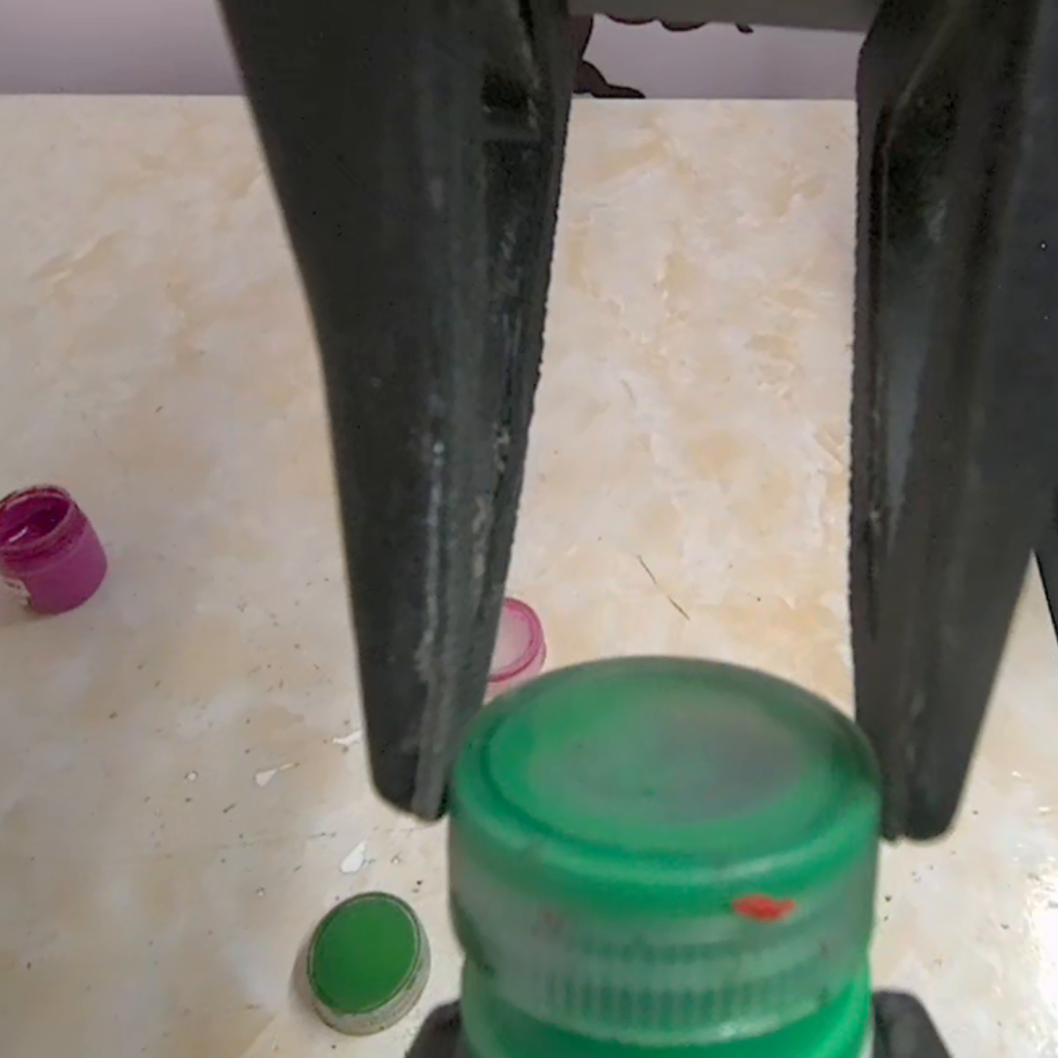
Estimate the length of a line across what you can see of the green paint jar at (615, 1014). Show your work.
True size ≈ 3.0 cm
Edge pixels: (462, 1008), (868, 1026)
Size in the image = √((868 - 462)² + (1026 - 1008)²) = 406 px
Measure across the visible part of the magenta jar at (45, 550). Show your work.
True size ≈ 4.4 cm
Edge pixels: (13, 494), (76, 604)
Size in the image = √((76 - 13)² + (604 - 494)²) = 127 px
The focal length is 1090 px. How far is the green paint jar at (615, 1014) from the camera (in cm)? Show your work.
Distance from the camera = focal length × true size / size in the image = 1090 × 3.0 / 406 = 8.1 cm
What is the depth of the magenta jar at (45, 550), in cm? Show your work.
Distance from the camera = focal length × true size / size in the image = 1090 × 4.4 / 127 = 37.8 cm
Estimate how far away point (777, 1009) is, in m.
0.074
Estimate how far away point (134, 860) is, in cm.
33.5
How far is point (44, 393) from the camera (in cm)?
49.3
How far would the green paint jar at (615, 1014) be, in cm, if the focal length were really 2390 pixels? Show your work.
Distance from the camera = focal length × true size / size in the image = 2390 × 3.0 / 406 = 17.7 cm
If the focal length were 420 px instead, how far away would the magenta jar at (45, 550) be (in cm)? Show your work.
Distance from the camera = focal length × true size / size in the image = 420 × 4.4 / 127 = 14.6 cm
